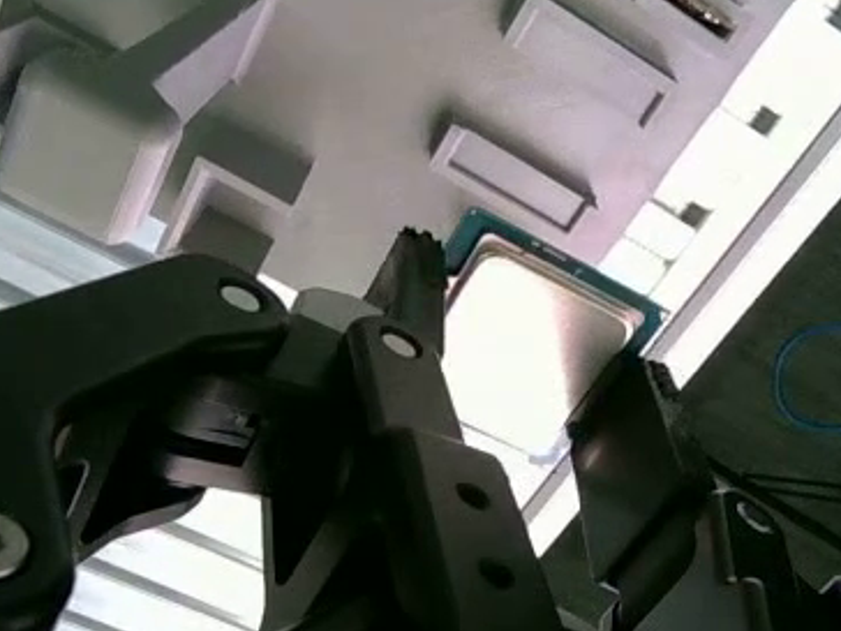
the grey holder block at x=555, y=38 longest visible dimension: 5.5 cm
